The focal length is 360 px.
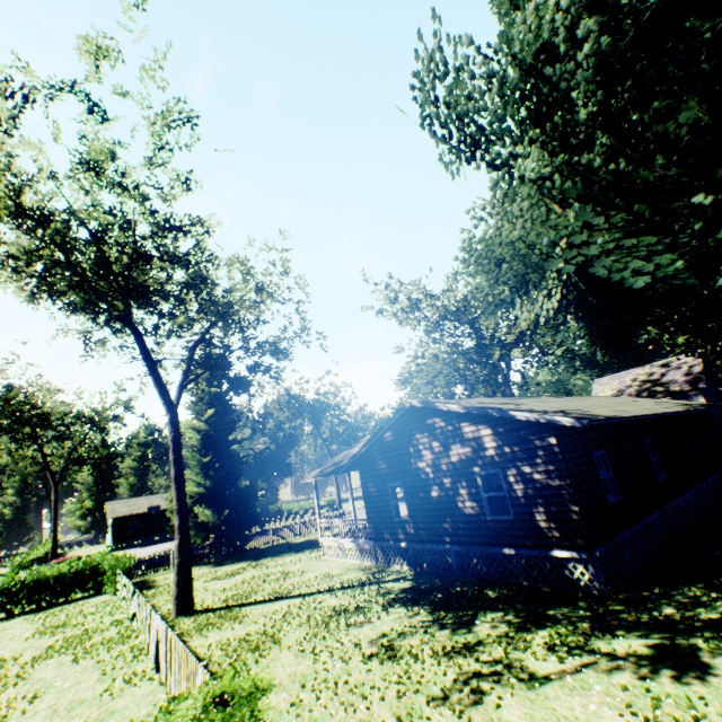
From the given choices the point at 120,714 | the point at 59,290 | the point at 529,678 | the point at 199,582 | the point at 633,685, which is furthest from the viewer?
the point at 199,582

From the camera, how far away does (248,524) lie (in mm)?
27719

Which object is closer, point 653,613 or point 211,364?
point 653,613

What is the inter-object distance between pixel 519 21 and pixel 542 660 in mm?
13678

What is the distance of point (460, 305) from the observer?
36250 mm

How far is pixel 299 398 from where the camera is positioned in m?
54.1

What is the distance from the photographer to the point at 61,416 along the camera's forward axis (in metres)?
37.2

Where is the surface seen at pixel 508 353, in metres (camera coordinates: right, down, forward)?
(13.52, -0.67, 33.16)

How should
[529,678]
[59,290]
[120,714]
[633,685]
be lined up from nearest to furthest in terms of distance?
1. [633,685]
2. [529,678]
3. [120,714]
4. [59,290]

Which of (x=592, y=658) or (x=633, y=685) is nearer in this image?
(x=633, y=685)

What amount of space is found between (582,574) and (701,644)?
4645 mm

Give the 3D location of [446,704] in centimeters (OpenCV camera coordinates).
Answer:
(151, 609, 640)

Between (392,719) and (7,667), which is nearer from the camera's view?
(392,719)

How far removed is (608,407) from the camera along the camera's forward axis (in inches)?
574

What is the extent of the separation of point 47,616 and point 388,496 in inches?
719

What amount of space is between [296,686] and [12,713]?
23.9 ft

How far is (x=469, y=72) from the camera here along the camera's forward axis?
905cm

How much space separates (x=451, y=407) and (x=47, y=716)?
13.4 meters

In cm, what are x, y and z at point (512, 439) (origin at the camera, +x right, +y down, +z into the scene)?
(499, 258, 1187)

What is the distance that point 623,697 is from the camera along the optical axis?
19.1 ft

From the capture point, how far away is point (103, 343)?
21828mm

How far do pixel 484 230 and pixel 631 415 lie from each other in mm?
10840

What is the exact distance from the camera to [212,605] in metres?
14.9
